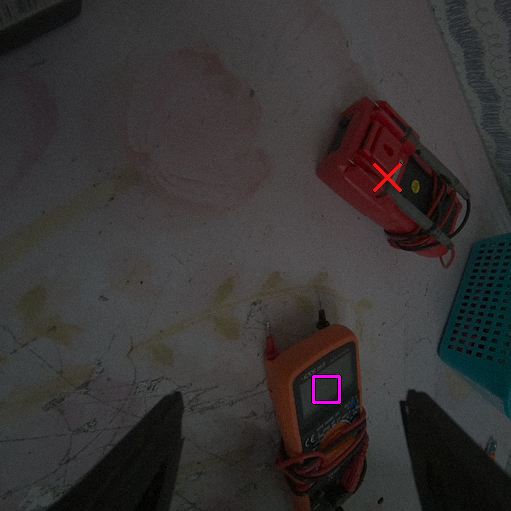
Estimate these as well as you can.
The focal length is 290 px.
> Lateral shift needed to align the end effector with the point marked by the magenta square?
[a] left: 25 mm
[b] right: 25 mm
b
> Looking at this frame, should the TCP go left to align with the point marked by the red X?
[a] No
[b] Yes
a
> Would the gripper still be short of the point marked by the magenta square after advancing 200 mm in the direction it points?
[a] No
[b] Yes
a
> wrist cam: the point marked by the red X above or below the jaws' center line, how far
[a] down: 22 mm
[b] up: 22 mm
b
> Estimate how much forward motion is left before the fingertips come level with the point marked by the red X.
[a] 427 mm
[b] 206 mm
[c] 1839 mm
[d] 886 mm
b
